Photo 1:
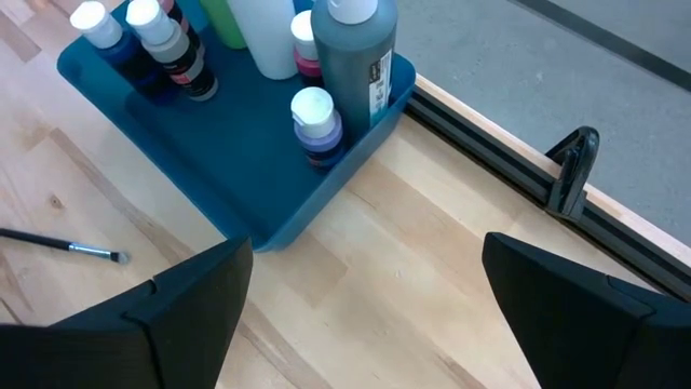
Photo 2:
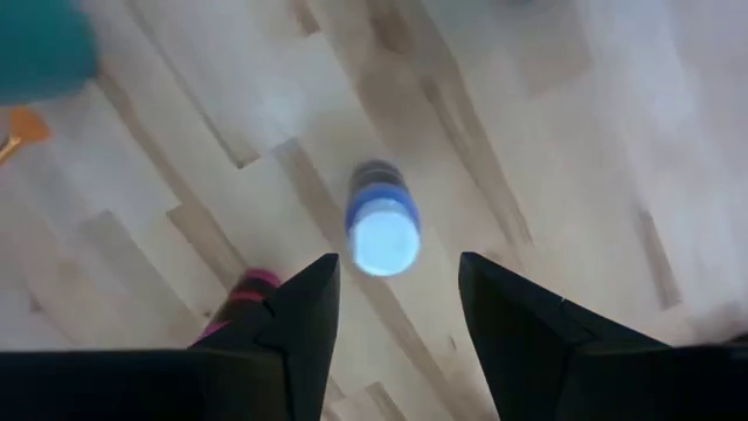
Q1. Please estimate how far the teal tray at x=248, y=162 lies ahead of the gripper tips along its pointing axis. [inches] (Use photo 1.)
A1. 8.6 inches

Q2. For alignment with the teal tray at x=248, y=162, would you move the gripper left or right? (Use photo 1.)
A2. left

